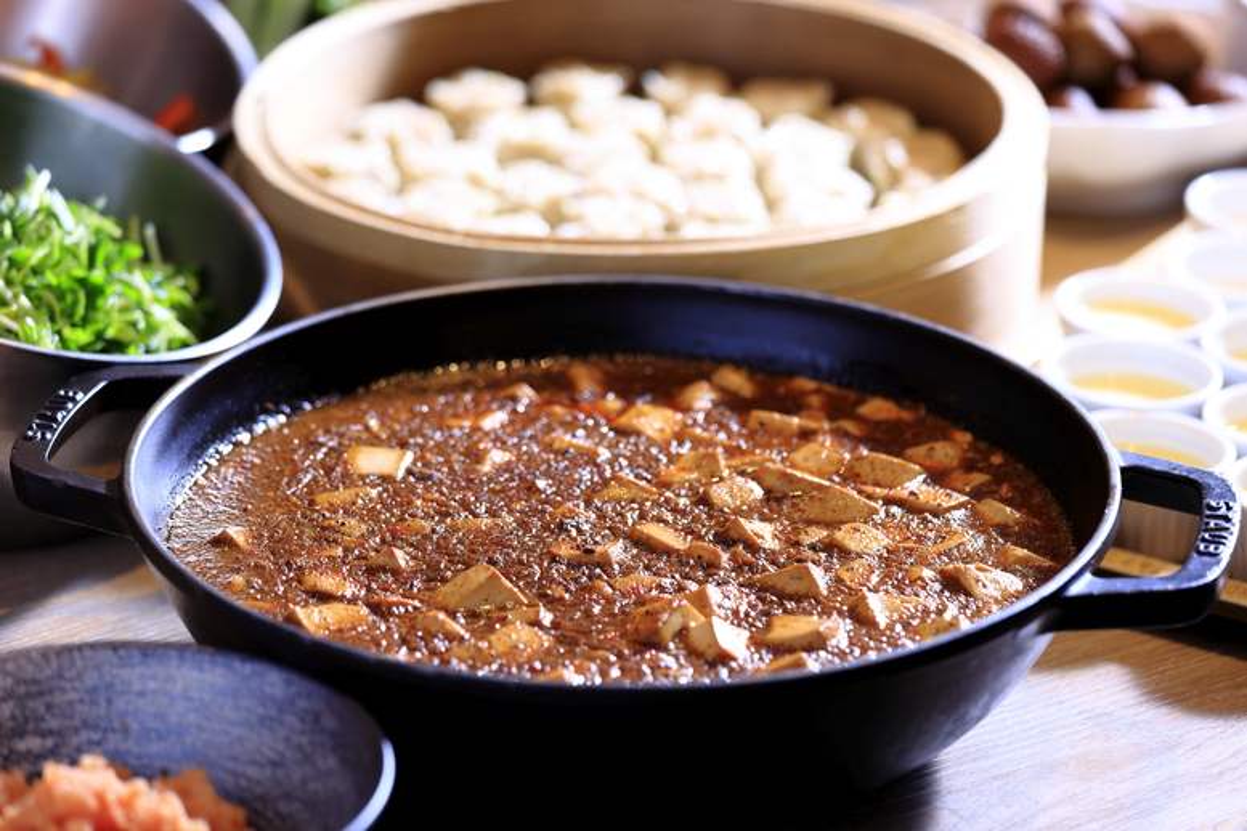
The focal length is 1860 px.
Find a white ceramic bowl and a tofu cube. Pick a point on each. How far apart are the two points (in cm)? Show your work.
White ceramic bowl: pixel (1132, 374), depth ≈ 81.3 cm
Tofu cube: pixel (479, 591), depth ≈ 57.2 cm
Offset in the image plane ≈ 27.6 cm
Depth offset = 81.3 − 57.2 = 24.1 cm
Total distance = √(offset in the image plane² + depth offset²) = √(27.6² + 24.1²) = 36.6 cm
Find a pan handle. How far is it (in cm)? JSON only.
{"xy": [1169, 587], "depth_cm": 52.3}
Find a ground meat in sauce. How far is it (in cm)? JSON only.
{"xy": [618, 523], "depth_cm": 61.6}
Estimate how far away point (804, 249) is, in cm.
78.1
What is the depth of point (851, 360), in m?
0.711
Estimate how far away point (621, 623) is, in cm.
56.1
